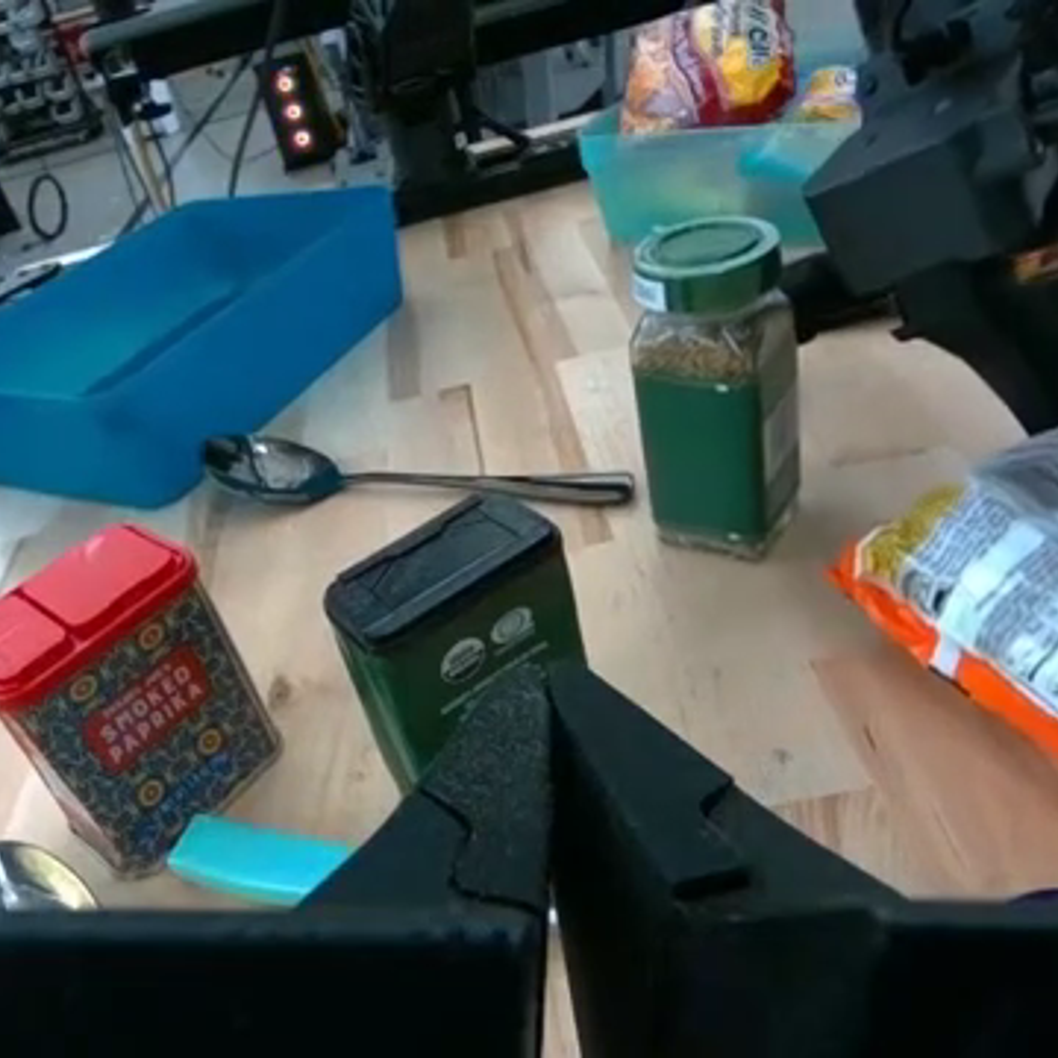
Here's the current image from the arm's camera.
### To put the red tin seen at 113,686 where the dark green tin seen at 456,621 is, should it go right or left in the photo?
Right.

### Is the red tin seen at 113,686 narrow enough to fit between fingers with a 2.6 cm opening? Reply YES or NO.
NO.

